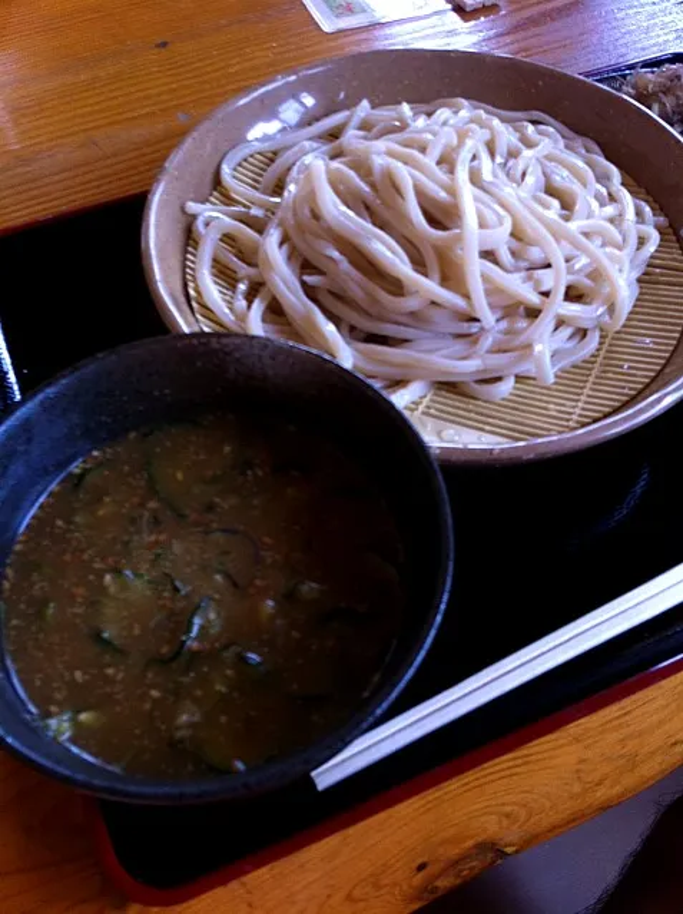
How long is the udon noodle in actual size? 17.5 centimeters
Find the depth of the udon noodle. 50.2 centimeters
